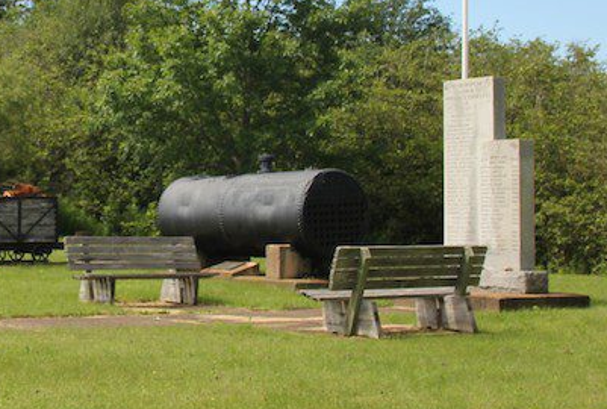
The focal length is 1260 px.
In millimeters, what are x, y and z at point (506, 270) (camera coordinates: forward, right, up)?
(18037, 2857, -926)

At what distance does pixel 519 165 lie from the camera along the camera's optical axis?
18.1 metres

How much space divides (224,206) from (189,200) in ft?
4.03

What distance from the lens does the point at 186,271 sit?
17.4 meters

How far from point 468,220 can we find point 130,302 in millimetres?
5216

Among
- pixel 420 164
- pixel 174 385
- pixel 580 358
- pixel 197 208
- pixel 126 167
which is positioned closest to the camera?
pixel 174 385

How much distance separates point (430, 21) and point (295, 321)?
42.7 metres

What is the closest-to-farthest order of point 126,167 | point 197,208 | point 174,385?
point 174,385, point 197,208, point 126,167

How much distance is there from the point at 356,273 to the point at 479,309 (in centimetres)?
366

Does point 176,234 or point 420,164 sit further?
point 420,164

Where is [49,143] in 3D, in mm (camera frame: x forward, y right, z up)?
(40545, -8288, 1995)

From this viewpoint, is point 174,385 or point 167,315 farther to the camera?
point 167,315

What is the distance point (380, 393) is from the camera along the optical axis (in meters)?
9.75

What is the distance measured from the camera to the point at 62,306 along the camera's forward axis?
632 inches

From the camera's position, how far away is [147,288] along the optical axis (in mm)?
19951

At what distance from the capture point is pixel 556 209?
2615cm

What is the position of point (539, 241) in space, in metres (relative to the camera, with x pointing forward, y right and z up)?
(27.26, 5.02, -0.78)

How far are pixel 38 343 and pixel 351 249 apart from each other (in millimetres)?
3520

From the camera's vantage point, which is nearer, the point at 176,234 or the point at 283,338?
the point at 283,338

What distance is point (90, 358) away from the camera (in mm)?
11108

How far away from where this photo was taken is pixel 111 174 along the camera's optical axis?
3962cm

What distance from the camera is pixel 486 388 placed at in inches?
395

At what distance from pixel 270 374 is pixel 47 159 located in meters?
31.4
